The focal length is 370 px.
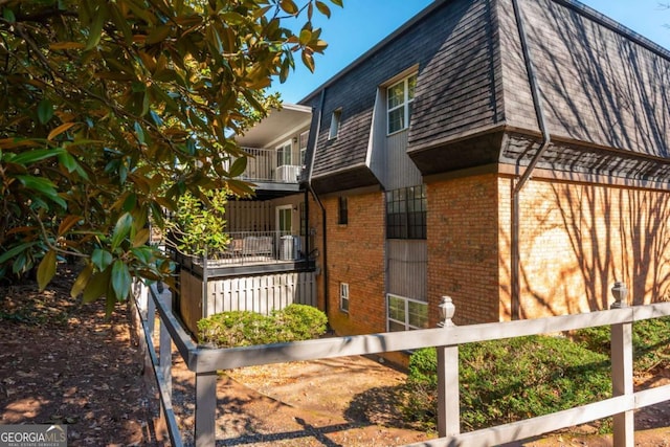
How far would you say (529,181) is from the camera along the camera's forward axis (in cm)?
812

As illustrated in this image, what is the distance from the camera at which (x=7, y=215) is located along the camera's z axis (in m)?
2.16

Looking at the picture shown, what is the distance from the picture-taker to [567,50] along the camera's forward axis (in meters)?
9.14

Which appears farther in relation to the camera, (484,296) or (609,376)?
(484,296)

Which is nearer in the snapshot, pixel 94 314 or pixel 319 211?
pixel 94 314

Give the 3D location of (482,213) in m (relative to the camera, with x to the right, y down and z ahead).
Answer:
(3.19, -0.23, 8.07)

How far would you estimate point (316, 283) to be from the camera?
49.8 ft

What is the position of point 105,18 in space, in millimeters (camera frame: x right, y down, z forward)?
(-1005, -897, 1626)

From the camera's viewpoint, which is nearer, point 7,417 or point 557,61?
point 7,417

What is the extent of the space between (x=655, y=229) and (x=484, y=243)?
6724 millimetres

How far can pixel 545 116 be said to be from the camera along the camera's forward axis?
25.6 ft

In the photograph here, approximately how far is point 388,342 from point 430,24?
1054cm

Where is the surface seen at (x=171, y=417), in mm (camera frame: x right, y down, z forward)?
(-1092, 1291, 2479)

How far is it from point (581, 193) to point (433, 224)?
353 centimetres

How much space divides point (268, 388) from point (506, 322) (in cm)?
714

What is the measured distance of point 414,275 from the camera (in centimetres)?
1038

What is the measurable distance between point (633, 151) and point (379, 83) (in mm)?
6907

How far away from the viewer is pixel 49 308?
790 centimetres

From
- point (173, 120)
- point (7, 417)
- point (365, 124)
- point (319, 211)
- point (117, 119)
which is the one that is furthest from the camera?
point (319, 211)

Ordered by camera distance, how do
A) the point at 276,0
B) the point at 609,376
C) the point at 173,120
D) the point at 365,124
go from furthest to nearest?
the point at 365,124 → the point at 173,120 → the point at 609,376 → the point at 276,0

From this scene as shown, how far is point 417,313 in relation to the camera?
10391 millimetres

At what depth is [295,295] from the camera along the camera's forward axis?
14.8m

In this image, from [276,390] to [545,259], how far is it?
664cm
